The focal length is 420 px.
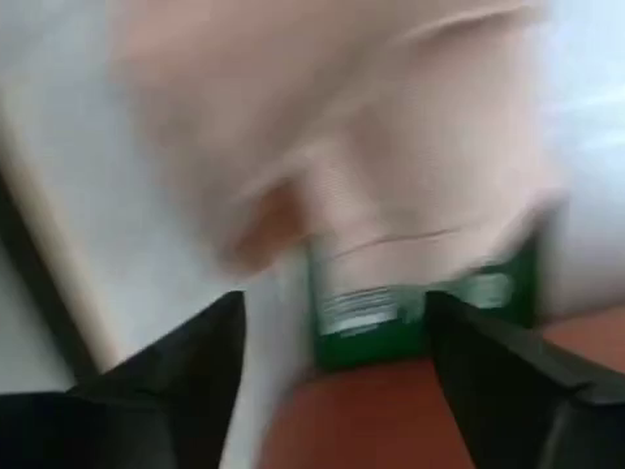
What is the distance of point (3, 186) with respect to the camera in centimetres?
14.4

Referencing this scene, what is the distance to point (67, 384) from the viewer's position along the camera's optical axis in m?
0.18

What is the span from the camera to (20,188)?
0.14m

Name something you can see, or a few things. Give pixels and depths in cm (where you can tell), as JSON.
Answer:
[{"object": "green-labelled container", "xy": [417, 319]}, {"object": "pink cloth", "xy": [371, 117], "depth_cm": 14.7}]

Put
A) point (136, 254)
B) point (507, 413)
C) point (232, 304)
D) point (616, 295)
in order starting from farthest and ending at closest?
point (616, 295)
point (136, 254)
point (232, 304)
point (507, 413)

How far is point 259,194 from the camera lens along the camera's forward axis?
0.503ft

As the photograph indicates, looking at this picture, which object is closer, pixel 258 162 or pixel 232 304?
pixel 232 304

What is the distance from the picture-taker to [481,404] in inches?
3.15

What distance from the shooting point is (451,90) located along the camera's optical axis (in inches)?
5.78

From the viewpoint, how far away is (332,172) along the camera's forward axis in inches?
6.02

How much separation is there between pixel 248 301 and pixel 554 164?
5.06 inches

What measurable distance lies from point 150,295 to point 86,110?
0.07 metres

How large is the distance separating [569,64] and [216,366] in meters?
0.15

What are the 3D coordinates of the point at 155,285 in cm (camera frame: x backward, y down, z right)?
(-16.3, 2.0, -6.1)

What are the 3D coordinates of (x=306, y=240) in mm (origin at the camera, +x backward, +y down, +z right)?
(-162, 2, -2)

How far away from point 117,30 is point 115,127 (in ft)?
0.10

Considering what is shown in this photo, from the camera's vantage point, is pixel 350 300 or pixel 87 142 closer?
pixel 87 142

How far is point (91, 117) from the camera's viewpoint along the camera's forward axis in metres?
0.14
